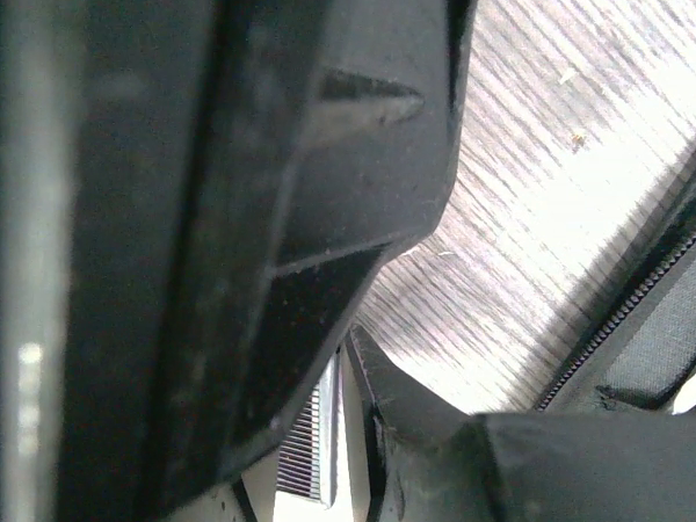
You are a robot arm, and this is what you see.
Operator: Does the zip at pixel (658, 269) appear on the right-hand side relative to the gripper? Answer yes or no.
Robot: yes
